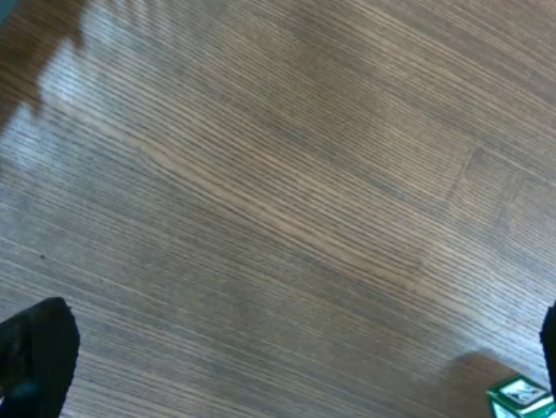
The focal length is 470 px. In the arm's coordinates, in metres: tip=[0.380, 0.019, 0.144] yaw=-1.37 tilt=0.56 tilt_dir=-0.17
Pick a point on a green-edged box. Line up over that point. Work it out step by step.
Green-edged box: pixel (520, 398)
Going straight down, the gripper lands at: (245, 240)
Gap right in the image ≈ 0.158 m
Gap up in the image ≈ -0.092 m
Image right, in the arm's axes = (cos(yaw), sin(yaw)) = (cos(-1.37), sin(-1.37)) = (0.199, -0.980)
Image up, in the arm's axes = (-sin(yaw), cos(yaw)) = (0.980, 0.199)
Move = gap right × image right + gap up × image up = 0.158 × (0.199, -0.980) + (-0.092) × (0.980, 0.199) = (-0.059, -0.173) m
New position = tip + move = (0.380, 0.019) + (-0.059, -0.173) = (0.321, -0.154) m
Distance to move = √((-0.059)² + (-0.173)²) = 0.183 m
Already lined up (within 0.02 m)? 0.183 ≥ 0.02, so no
